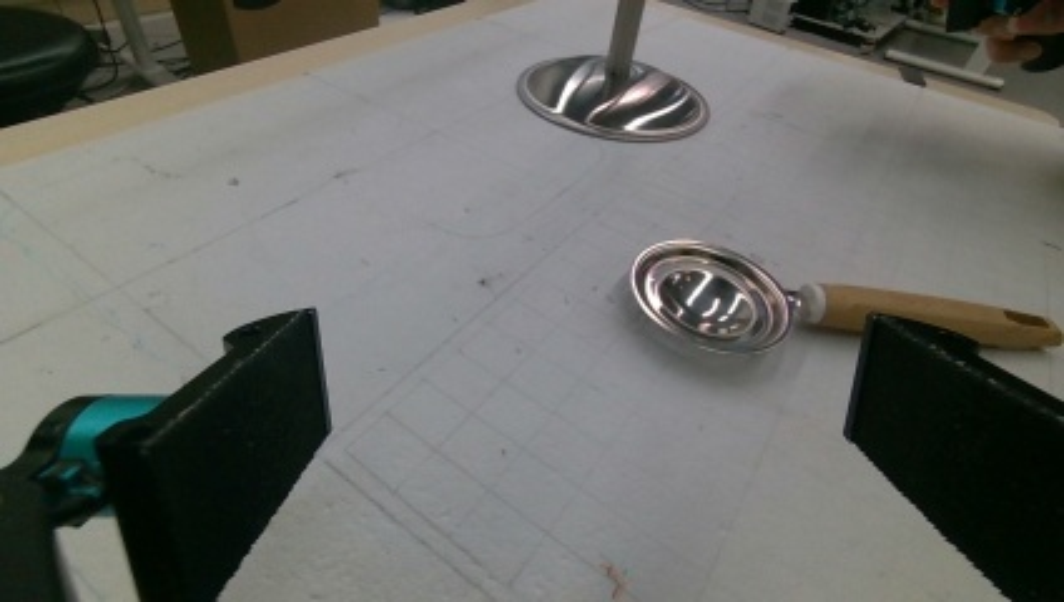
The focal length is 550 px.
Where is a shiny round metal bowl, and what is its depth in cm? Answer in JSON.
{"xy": [706, 294], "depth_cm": 25.7}
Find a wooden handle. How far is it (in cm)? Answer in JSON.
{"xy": [1007, 329], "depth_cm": 24.9}
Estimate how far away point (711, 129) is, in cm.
40.4
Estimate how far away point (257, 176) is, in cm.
29.8
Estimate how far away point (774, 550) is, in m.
0.172
